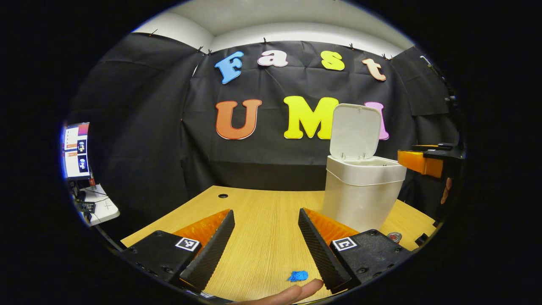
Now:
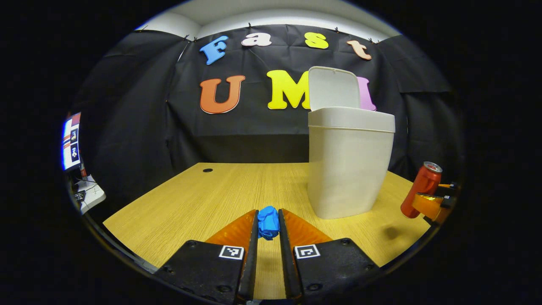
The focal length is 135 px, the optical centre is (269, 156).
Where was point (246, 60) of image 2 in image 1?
[262, 82]
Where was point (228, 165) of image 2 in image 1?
[242, 192]
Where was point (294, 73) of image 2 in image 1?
[310, 99]
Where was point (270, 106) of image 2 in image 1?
[286, 135]
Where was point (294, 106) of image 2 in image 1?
[310, 136]
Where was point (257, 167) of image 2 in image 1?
[272, 196]
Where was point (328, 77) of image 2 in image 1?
[349, 115]
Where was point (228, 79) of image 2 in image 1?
[244, 102]
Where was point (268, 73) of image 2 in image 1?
[285, 99]
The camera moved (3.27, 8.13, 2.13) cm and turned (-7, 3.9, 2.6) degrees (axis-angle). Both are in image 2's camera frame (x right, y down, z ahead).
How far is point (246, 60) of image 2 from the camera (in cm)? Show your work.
Match in image 1: (262, 82)
Lens distortion: too large to triangulate
Depth ≈ 62.3 cm
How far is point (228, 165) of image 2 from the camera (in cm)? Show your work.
Match in image 1: (242, 192)
Lens distortion: too large to triangulate
Depth ≈ 66.7 cm
